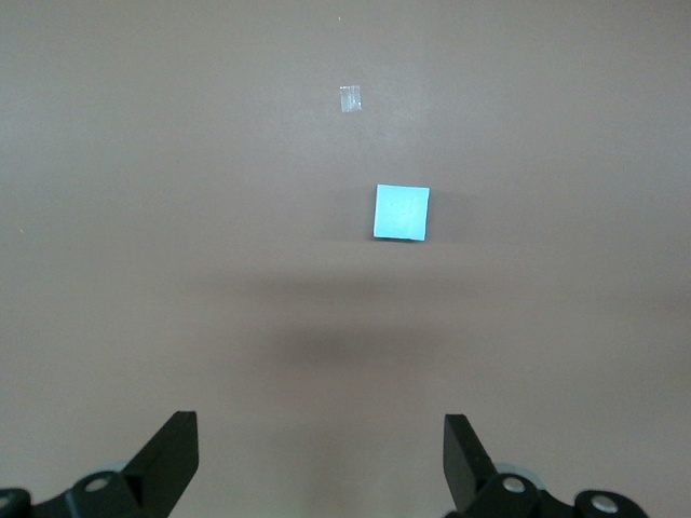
Operator: in gripper-cam coordinates, is the blue block @ (402,205) an up move or a down move?
(a) down
(b) up
Robot: (b)
Operator: Depth estimate for the blue block @ (402,205), please.
(a) 0.807 m
(b) 0.507 m
(c) 1.285 m
Robot: (b)
Operator: Looking at the image, how far left or right of the fingertips is the blue block @ (402,205)?
(a) 0.074 m left
(b) 0.074 m right
Robot: (b)
